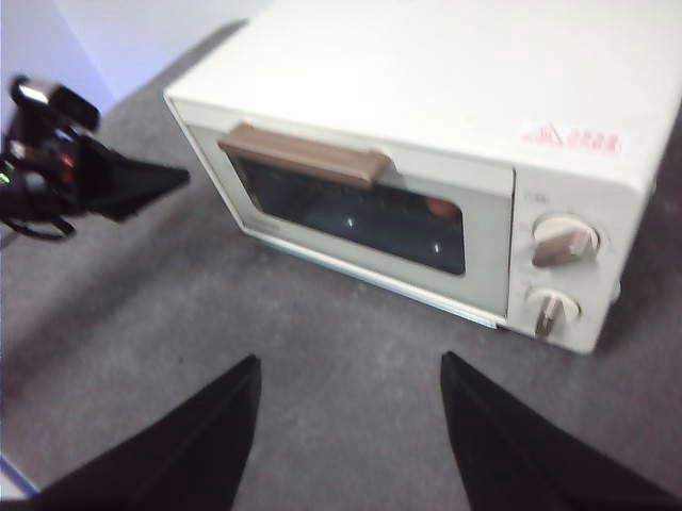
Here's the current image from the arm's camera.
1. Let me know the depth of point x=655, y=297. Give it in m.
Roughly 0.412 m from the viewpoint.
2. What distance separates the oven at x=448, y=73 from the camera in m?
About 0.326 m from the camera.
3. Which one is more in the foreground, point x=611, y=241 or point x=211, y=218?
Looks like point x=611, y=241.
4. Which one is more distant from the lens: point x=515, y=232 or point x=587, y=349?
Probably point x=587, y=349.
